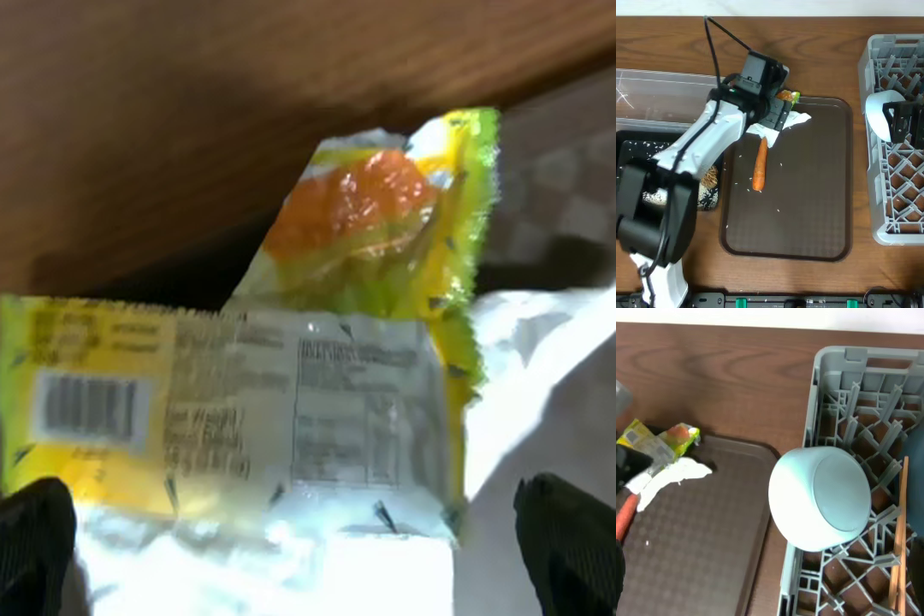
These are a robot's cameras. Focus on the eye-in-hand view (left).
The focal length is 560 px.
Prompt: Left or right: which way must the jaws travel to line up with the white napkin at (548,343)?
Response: right

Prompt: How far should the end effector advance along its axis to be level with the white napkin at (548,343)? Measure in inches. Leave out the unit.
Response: 2.2

